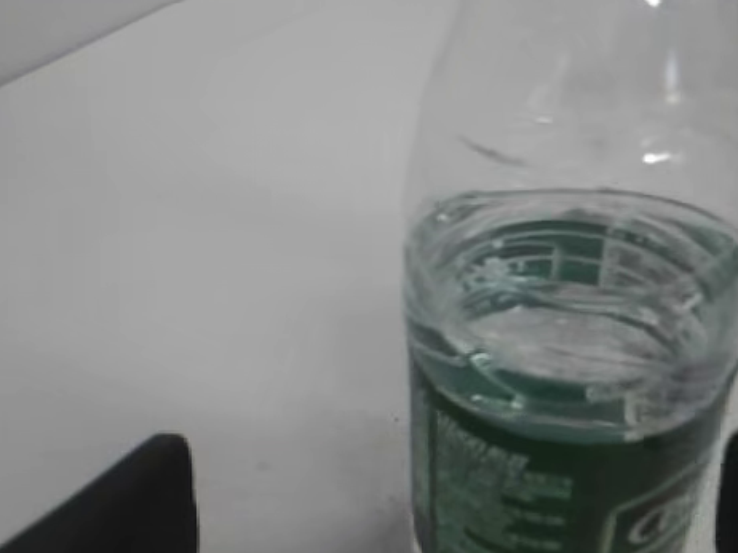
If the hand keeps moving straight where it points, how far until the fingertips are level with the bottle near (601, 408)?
0.006 m
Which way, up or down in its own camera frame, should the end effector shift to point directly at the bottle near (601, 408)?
up
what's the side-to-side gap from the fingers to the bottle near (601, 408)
right by 0.022 m
